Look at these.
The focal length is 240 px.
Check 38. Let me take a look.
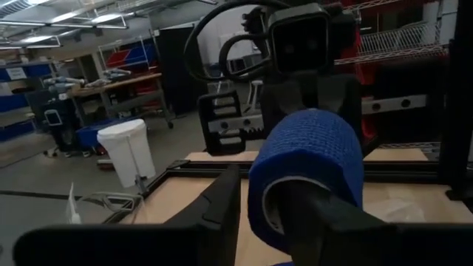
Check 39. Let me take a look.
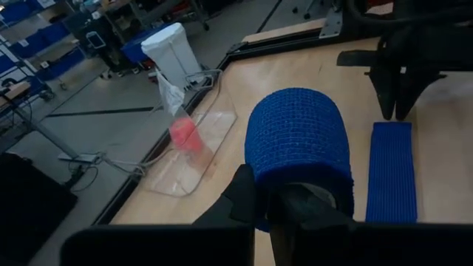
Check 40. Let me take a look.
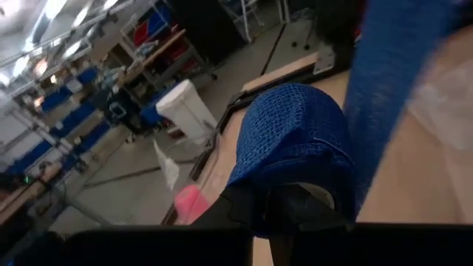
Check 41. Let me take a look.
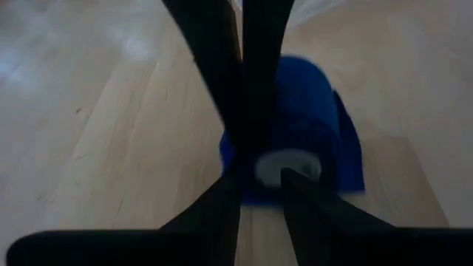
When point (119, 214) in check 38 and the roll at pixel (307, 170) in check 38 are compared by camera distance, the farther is point (119, 214) in check 38.
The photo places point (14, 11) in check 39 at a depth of 4.06 metres.
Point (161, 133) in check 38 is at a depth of 4.07 metres.
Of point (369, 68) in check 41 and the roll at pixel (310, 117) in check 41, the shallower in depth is the roll at pixel (310, 117) in check 41.
